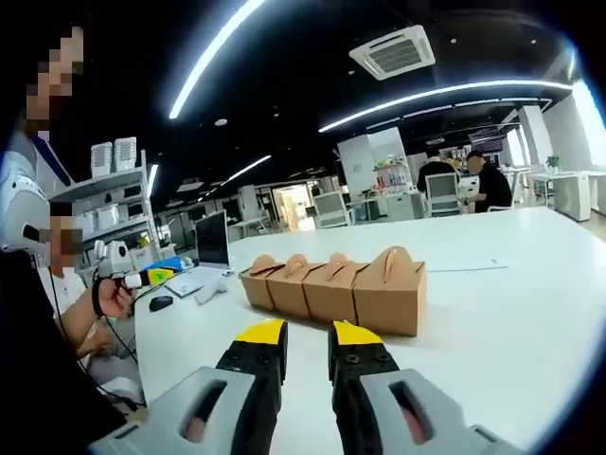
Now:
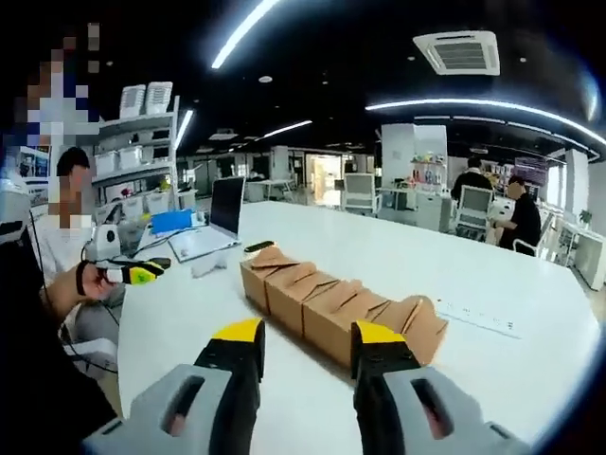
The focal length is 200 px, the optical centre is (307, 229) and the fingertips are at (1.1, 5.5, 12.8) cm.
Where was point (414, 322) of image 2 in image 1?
[393, 265]
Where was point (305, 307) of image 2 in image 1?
[305, 285]
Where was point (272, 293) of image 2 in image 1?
[274, 288]
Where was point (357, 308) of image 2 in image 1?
[347, 273]
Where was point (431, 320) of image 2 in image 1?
[407, 262]
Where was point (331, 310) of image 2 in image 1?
[327, 279]
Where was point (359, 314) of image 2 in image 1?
[349, 277]
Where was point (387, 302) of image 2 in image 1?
[370, 264]
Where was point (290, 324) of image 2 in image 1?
[296, 311]
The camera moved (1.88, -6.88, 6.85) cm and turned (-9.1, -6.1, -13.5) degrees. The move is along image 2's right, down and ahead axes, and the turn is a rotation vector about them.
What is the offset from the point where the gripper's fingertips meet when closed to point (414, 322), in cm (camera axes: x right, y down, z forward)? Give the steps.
Match in image 1: (393, 265)
Lens distortion: too large to triangulate
Depth ≈ 18.8 cm
Right of the camera ≈ 12.3 cm
Down from the camera ≈ 10.7 cm
Offset = (right, down, depth) - fingertips = (12.3, 10.7, 18.8) - (1.1, 5.5, 12.8) = (11.2, 5.2, 6.0) cm
If I closed now, would that point be between the fingertips? no
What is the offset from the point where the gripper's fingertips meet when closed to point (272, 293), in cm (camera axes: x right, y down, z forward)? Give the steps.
Match in image 1: (274, 288)
Lens distortion: small
With the camera's turn undone = (274, 288) rotated by (9.1, 6.1, 13.5) degrees = (287, 248)
Disparity in y = 248 - 293 = -45 px
Pixels from centre = 248 - 229 = 19 px
Depth = (focal length * move down - pixels from centre * move ahead) / disparity = (200 * (-6.88) - 19 * 6.85) / (-45) = (-1376 - 130.15) / (-45) = -1506.15 / (-45) = 33.5 cm
Right of the camera ≈ -6.2 cm
Down from the camera ≈ 11.3 cm
Offset = (right, down, depth) - fingertips = (-6.2, 11.3, 33.5) - (1.1, 5.5, 12.8) = (-7.3, 5.8, 20.7) cm
If I closed now, would that point be between the fingertips? no
